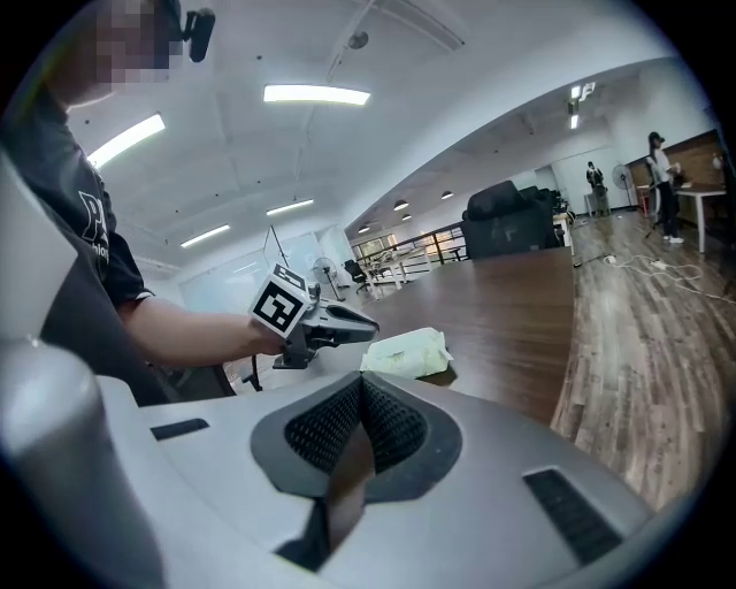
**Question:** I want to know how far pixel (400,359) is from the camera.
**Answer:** Pixel (400,359) is at a depth of 315 mm.

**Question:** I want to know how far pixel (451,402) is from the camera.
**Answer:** Pixel (451,402) is at a depth of 65 mm.

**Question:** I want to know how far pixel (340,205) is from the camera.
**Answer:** Pixel (340,205) is at a depth of 5303 mm.

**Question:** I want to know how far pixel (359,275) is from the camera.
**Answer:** Pixel (359,275) is at a depth of 5223 mm.

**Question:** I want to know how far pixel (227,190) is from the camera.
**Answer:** Pixel (227,190) is at a depth of 3123 mm.

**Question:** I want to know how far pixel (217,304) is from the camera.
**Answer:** Pixel (217,304) is at a depth of 3765 mm.

